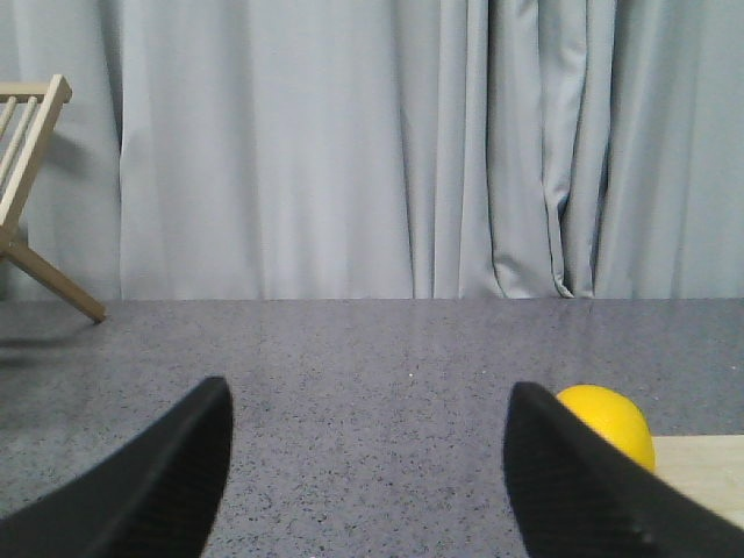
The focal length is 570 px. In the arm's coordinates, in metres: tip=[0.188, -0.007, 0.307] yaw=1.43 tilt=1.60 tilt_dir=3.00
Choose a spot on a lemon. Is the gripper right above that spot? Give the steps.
Lemon: pixel (610, 422)
Going straight down, the gripper lands: below the picture
Error right in the picture ≈ 0.143 m
Error up in the picture ≈ 0.188 m
Picture right, in the arm's axes = (cos(yaw), sin(yaw)) = (cos(1.43), sin(1.43)) = (0.140, 0.990)
Picture up, in the arm's axes = (-sin(yaw), cos(yaw)) = (-0.990, 0.140)
Move = error right * picture right + error up * picture up = 0.143 * (0.140, 0.990) + 0.188 * (-0.990, 0.140) = (-0.166, 0.168) m
Goal = tip + move = (0.188, -0.007) + (-0.166, 0.168) = (0.022, 0.161) m
Length of the move = sqrt((-0.166)^2 + 0.168^2) = 0.236 m
Lined up (within 0.02 m)? 0.236 >= 0.02, so no
